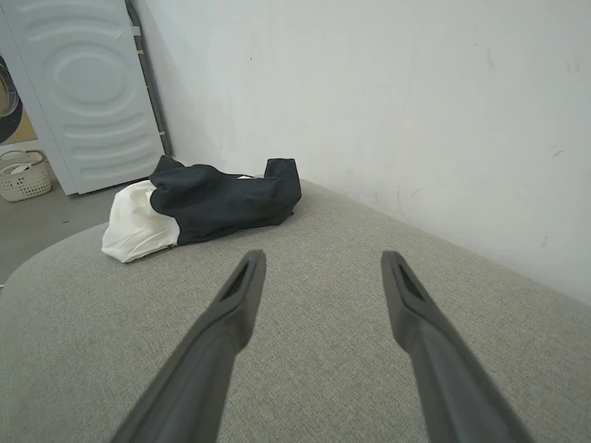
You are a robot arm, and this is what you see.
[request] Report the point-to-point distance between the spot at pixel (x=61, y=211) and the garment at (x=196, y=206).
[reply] The distance from the spot at pixel (x=61, y=211) to the garment at (x=196, y=206) is 54.8 inches.
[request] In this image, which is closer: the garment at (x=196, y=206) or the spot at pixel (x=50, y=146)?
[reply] Weighing the garment at (x=196, y=206) against the spot at pixel (x=50, y=146) for camera distance, the nearer is the garment at (x=196, y=206).
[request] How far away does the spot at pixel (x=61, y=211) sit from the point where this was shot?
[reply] Relative to the camera, the spot at pixel (x=61, y=211) sits at a depth of 57.1 inches.
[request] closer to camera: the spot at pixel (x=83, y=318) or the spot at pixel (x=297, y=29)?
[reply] Between the spot at pixel (x=83, y=318) and the spot at pixel (x=297, y=29), the one that comes first in depth is the spot at pixel (x=83, y=318).
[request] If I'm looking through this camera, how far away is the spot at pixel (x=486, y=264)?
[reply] Relative to the camera, the spot at pixel (x=486, y=264) sits at a depth of 14.4 inches.
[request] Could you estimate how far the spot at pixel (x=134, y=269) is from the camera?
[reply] The spot at pixel (x=134, y=269) appears at a camera distance of 15.0 inches.
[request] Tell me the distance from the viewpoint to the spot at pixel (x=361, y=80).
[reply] The spot at pixel (x=361, y=80) appears at a camera distance of 22.6 inches.
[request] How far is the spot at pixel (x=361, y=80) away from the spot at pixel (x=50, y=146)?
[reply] The segment joining the spot at pixel (x=361, y=80) and the spot at pixel (x=50, y=146) has a length of 56.2 inches.
